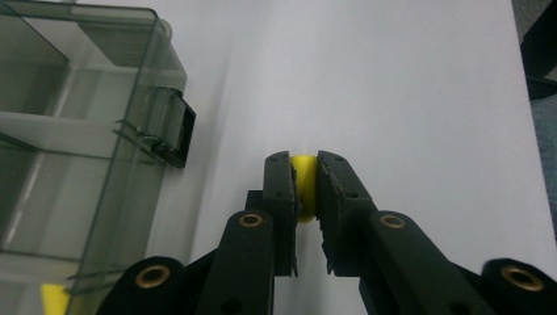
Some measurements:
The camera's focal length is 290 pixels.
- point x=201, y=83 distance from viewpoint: 5.7 in.
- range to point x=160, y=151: 4.2 in.
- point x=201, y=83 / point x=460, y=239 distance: 5.5 in.
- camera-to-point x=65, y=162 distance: 5.1 in.
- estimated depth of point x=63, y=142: 4.5 in.
